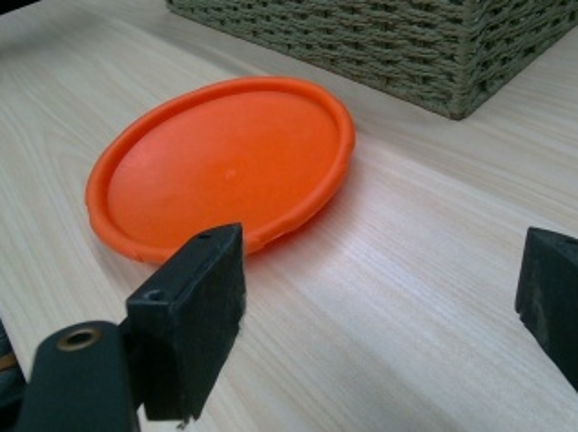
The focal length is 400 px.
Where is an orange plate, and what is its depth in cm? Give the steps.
Pixel: (234, 155)
Edge pixels: (88, 181), (349, 155)
Apparent span = √((349 - 88)² + (181 - 155)²) = 262 px
True span ≈ 14.4 cm
Distance = focal length × true span / apparent span = 400 × 14.4 / 262 = 22.0 cm
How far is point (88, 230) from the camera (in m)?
0.225
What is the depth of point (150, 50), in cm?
38.0
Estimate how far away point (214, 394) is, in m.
0.154
